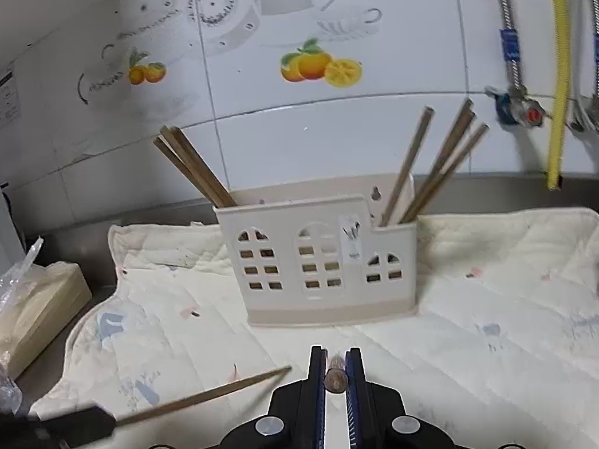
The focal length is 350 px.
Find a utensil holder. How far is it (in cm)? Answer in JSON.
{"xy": [310, 253], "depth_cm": 34.0}
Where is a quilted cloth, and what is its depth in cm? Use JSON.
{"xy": [511, 349], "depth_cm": 30.7}
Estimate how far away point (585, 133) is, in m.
0.380
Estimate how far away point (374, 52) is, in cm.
37.0
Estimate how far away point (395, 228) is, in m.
0.327
